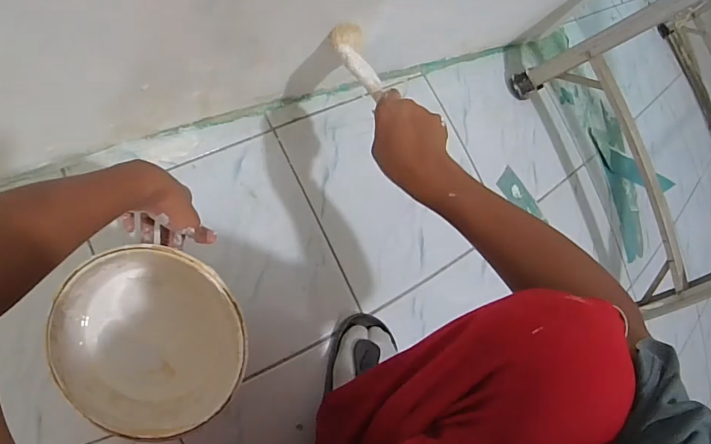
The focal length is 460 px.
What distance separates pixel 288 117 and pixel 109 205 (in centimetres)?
39.0

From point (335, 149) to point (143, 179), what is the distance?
0.374 meters

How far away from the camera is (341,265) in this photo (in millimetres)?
644

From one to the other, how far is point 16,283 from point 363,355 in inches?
17.66

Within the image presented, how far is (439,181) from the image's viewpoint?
0.419 meters

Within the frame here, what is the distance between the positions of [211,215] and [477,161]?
45.8cm

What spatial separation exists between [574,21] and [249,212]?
0.978 m

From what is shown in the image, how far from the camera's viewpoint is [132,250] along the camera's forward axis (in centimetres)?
37.1

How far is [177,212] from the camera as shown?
1.298 feet

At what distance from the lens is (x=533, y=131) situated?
0.849m

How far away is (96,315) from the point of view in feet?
1.618

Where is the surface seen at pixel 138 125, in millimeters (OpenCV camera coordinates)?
(-273, -121, 528)

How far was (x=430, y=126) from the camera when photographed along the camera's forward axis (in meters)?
0.453

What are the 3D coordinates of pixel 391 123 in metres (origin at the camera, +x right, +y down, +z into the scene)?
(0.037, -0.096, 0.452)

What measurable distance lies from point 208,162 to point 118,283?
0.204 meters

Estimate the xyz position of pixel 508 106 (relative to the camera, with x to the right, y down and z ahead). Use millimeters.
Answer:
(301, -210, 833)

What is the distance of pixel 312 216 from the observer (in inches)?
25.30

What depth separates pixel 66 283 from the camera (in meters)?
0.335
